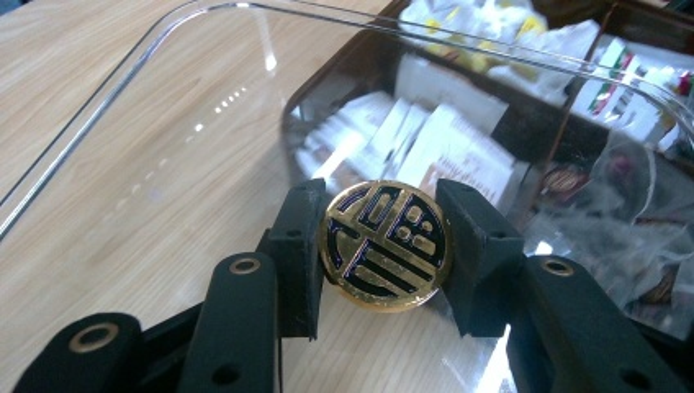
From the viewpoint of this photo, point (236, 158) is 24 centimetres away.
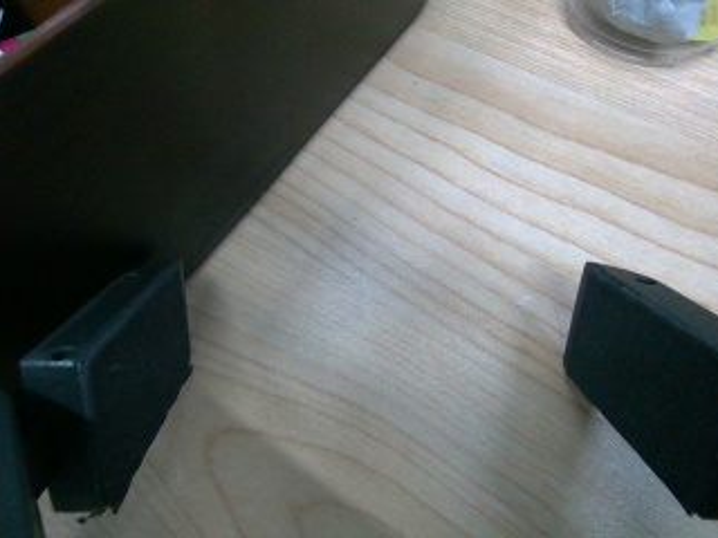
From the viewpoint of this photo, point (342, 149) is 13 centimetres away.
